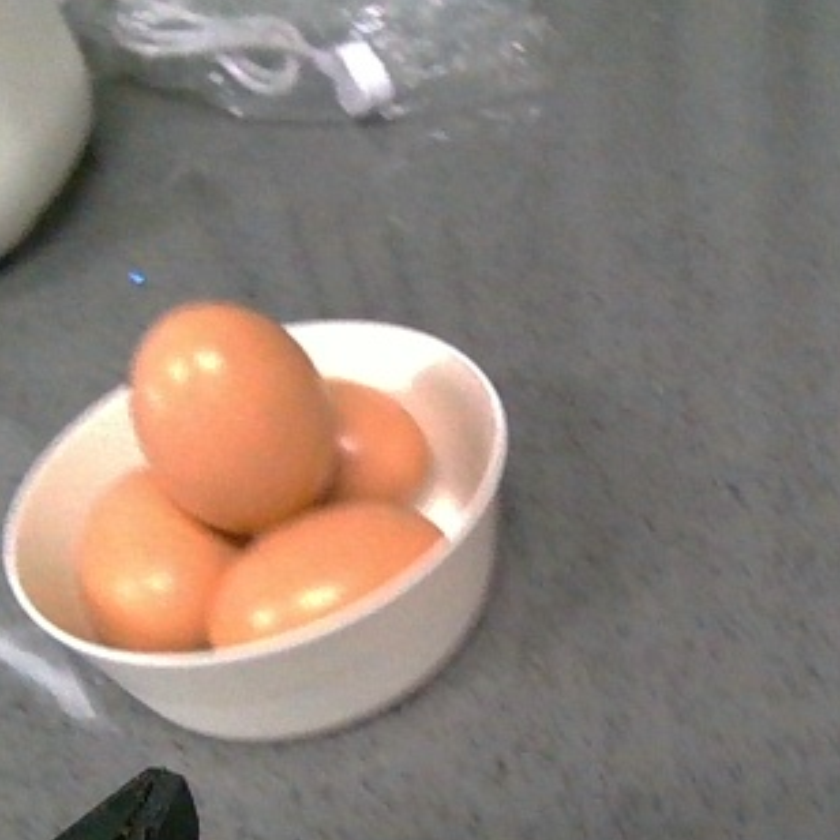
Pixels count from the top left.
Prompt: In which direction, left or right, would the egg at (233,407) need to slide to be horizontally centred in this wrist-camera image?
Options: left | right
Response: right

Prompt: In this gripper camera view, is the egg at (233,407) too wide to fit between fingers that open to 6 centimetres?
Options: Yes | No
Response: No

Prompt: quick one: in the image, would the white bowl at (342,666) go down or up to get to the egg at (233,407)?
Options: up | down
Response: up

